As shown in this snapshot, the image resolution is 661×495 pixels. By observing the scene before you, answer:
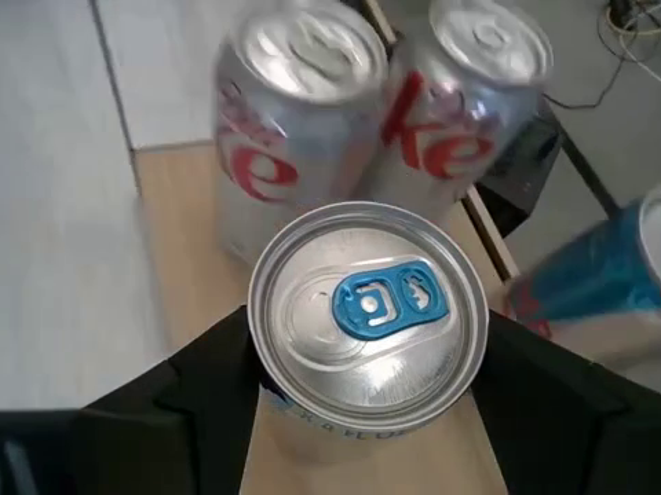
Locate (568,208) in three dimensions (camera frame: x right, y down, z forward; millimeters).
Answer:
(831, -137, 1574)

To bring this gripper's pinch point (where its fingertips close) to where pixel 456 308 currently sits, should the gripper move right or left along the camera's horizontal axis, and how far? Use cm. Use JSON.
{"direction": "right", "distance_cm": 1.8}

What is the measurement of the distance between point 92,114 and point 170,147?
9.9 cm

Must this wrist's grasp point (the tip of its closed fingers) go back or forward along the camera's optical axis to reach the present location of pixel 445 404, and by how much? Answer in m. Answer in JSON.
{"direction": "back", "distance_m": 0.025}

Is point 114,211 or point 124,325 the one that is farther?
point 114,211

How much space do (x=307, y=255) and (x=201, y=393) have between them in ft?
0.133

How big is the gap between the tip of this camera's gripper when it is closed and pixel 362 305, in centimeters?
1.9

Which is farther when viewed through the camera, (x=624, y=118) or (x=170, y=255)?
(x=624, y=118)

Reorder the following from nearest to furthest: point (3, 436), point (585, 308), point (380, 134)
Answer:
point (3, 436) < point (585, 308) < point (380, 134)

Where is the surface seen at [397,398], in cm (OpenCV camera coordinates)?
(1.3, 2.9, 8.6)

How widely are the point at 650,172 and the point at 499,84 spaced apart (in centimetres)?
200.8

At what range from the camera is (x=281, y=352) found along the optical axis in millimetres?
87

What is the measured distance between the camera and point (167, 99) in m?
0.342

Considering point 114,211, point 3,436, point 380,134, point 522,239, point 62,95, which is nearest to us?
point 3,436

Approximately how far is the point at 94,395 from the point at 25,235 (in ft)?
0.363

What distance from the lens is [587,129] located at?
1809 millimetres

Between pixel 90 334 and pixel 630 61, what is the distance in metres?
2.603

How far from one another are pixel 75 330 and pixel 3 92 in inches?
7.49

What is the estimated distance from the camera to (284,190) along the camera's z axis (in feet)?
0.570

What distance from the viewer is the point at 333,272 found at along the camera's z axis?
9.6cm

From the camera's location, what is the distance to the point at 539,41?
0.186m

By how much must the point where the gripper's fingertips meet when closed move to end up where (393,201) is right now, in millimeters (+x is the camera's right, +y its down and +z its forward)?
(24, -43, 124)

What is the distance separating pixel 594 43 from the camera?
2133 millimetres

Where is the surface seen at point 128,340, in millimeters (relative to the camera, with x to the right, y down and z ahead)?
(-117, 54, 256)

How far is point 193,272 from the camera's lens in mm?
236

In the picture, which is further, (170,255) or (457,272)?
(170,255)

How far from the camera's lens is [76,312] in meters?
0.257
